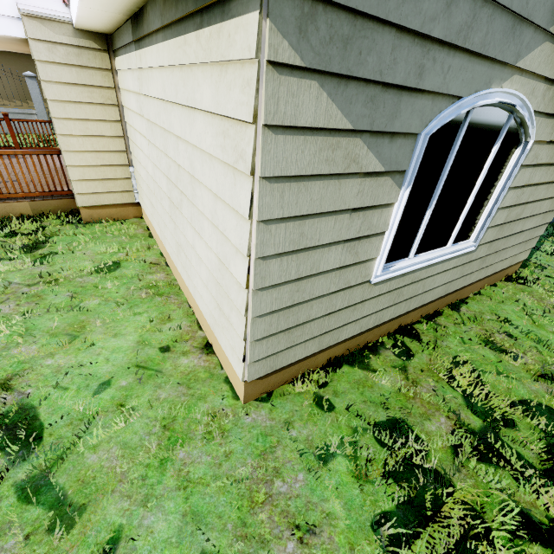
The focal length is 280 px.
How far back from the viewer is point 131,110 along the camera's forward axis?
14.2 feet

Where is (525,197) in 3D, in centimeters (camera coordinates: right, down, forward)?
(329, -105, 368)

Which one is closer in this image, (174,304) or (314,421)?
(314,421)

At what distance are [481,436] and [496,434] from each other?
0.16m

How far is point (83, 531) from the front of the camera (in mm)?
1781

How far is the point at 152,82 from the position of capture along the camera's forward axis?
2.82 meters

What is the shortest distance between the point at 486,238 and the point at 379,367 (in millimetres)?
2287

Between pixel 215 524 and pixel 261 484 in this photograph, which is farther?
pixel 261 484

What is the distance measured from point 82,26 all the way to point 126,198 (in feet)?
8.68

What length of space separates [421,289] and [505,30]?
240cm

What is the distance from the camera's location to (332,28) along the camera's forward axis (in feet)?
4.29

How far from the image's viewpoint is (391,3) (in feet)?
4.56

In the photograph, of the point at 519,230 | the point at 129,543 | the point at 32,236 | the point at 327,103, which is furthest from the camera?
the point at 32,236

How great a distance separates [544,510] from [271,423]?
7.22 ft

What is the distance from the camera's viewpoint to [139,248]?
486 centimetres

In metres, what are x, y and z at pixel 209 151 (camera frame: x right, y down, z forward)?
(-0.47, -0.87, 1.91)

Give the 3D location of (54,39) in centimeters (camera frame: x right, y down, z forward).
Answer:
(-331, -354, 412)

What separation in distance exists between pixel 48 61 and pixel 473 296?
7688 millimetres

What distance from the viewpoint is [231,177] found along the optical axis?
172 cm

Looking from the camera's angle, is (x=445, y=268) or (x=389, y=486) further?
(x=445, y=268)

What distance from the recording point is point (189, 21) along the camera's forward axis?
69.2 inches

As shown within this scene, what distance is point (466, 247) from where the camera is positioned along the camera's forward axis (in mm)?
3434

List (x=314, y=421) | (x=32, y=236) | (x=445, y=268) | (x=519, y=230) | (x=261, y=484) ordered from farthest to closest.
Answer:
(x=32, y=236) → (x=519, y=230) → (x=445, y=268) → (x=314, y=421) → (x=261, y=484)
